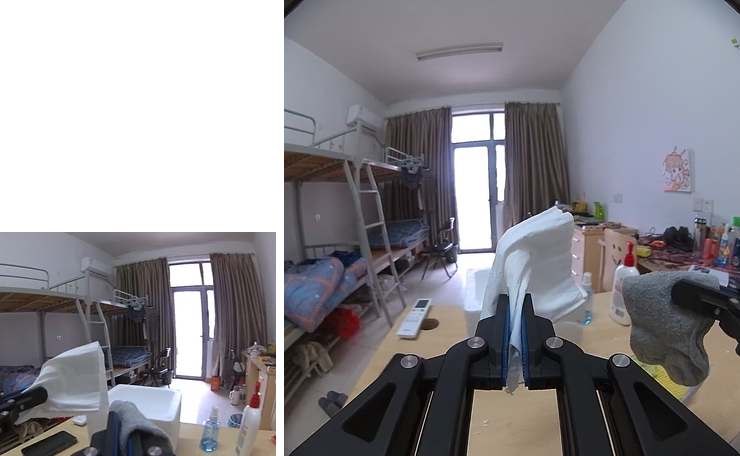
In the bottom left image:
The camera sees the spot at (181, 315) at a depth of 3.83 metres.
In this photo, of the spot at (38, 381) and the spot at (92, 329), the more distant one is the spot at (92, 329).
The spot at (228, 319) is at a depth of 3.22 metres.
